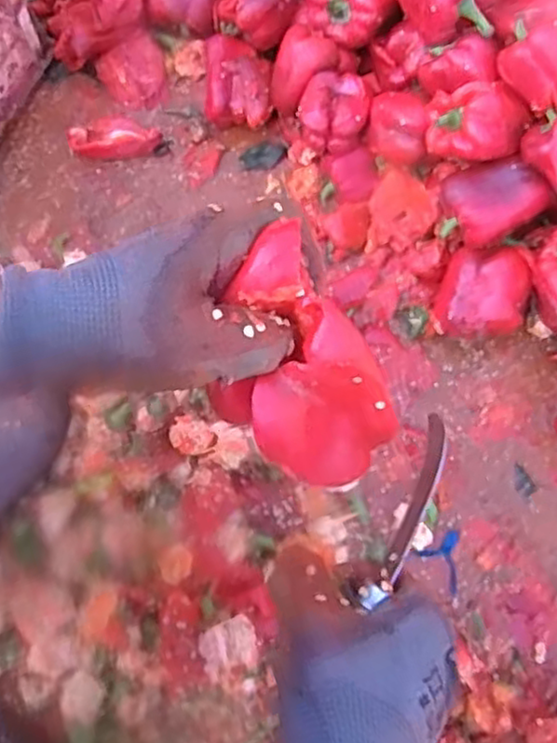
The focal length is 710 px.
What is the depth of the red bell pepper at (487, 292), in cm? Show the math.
Endpoints: (433, 299), (529, 299)
Actual size ≈ 10.2 cm
Apparent size = 529 - 433 = 96 px
Distance = focal length × actual size / apparent size = 710 × 10.2 / 96 = 75.4 cm
